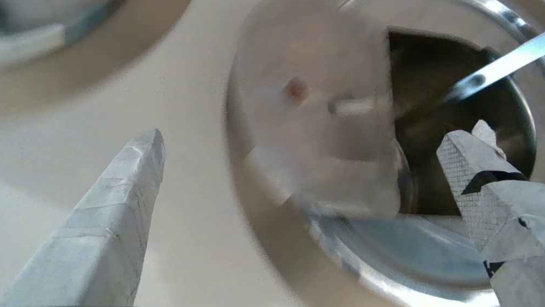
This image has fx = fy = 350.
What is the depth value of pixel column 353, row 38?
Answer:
25.4 centimetres
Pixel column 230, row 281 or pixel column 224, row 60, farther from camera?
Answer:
pixel column 224, row 60
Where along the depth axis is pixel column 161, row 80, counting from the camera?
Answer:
23.5 centimetres
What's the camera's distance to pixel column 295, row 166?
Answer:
22.3 centimetres
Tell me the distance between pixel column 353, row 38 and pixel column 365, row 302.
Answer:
17.9 centimetres
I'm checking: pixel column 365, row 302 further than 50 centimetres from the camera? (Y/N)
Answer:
N
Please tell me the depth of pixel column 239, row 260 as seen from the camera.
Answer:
21.0 centimetres
